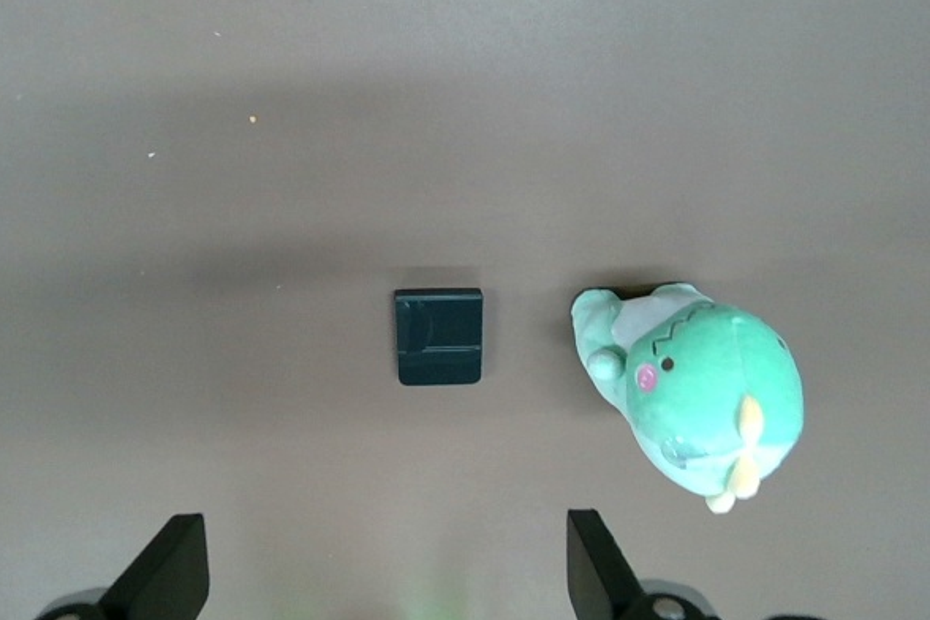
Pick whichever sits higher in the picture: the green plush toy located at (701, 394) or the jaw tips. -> In the picture, the green plush toy located at (701, 394) appears higher than the jaw tips.
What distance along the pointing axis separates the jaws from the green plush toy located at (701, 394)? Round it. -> Close to 18 centimeters.
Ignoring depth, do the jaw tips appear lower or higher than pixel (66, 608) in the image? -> In the image, the jaw tips appear higher than pixel (66, 608).
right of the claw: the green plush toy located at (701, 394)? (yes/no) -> Yes
